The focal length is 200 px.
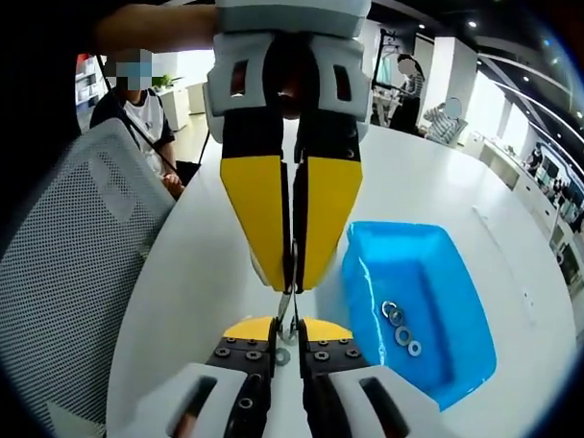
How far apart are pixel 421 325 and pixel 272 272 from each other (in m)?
0.18

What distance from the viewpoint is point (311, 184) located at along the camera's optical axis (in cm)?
6.8

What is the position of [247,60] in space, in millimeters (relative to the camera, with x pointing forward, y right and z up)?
(72, -21, 75)

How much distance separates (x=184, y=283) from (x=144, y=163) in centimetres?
17.2

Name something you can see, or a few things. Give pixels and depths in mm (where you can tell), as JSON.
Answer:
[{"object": "blue container", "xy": [433, 253], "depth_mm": 185}, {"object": "tweezers", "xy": [290, 295]}]

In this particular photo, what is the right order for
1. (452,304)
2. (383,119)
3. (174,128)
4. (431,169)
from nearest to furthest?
(452,304) → (431,169) → (383,119) → (174,128)

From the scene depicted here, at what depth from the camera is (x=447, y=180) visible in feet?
1.29

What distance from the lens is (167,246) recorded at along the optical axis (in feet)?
0.66

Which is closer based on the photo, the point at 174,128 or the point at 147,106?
the point at 147,106

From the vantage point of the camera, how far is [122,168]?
0.601ft

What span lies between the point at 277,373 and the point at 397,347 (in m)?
0.11

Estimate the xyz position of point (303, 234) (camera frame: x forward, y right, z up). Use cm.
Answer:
(6.7, 0.4, -0.5)

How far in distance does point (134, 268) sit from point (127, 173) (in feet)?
0.39

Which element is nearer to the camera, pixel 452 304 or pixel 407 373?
pixel 407 373

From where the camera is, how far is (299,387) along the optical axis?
11.4cm

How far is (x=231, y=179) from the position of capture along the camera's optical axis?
0.07 m

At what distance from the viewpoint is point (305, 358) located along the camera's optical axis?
67mm

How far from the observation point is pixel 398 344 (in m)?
0.14
